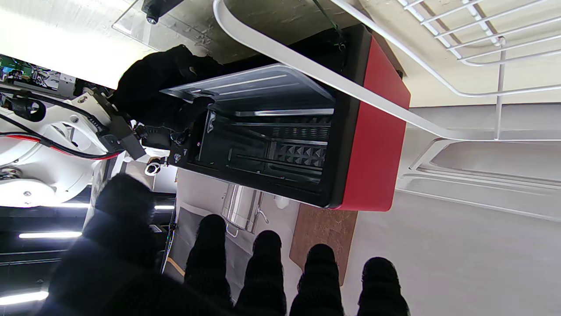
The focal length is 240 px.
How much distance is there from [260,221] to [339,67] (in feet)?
1.767

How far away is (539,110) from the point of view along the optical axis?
349 millimetres

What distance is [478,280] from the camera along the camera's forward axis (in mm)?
369

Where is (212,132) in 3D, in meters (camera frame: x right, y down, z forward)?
(-0.094, -0.051, 0.403)

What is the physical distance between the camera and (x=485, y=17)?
0.646 feet

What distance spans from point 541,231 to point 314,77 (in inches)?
16.73

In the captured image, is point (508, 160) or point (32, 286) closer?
point (508, 160)

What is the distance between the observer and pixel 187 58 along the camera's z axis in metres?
0.302

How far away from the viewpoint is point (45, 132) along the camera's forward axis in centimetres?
27.0

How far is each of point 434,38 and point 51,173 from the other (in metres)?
0.449

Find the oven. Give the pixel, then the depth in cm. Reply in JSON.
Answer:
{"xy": [368, 131], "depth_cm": 24.1}

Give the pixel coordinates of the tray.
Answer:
[250,85]

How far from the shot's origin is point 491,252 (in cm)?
36.4

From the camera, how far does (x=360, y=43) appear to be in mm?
215

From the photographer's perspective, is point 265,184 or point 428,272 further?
point 428,272

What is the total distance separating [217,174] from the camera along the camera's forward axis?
1.042 ft

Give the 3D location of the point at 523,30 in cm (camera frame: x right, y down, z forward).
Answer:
(22.2, -11.5, 20.3)

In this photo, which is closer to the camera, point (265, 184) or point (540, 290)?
point (265, 184)

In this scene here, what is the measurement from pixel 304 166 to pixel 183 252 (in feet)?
2.761
